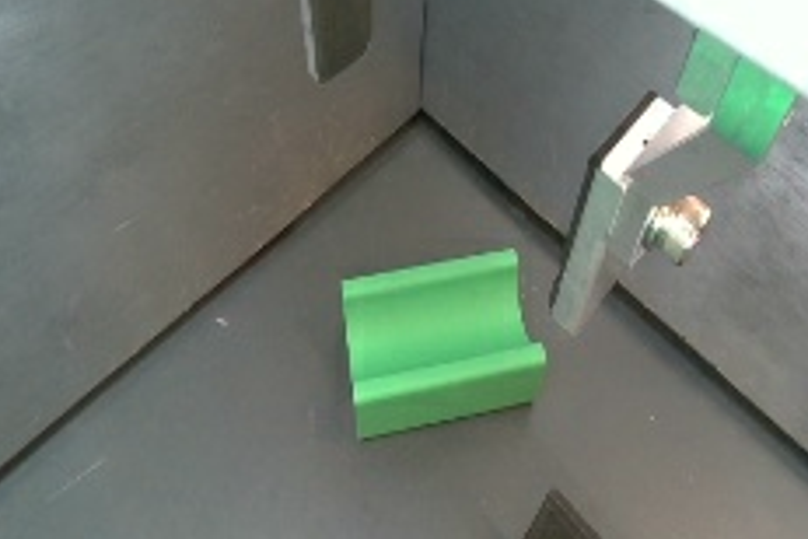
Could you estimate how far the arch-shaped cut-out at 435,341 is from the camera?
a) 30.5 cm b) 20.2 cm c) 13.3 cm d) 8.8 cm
a) 30.5 cm

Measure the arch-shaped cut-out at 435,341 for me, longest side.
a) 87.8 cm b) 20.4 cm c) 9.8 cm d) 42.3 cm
c) 9.8 cm

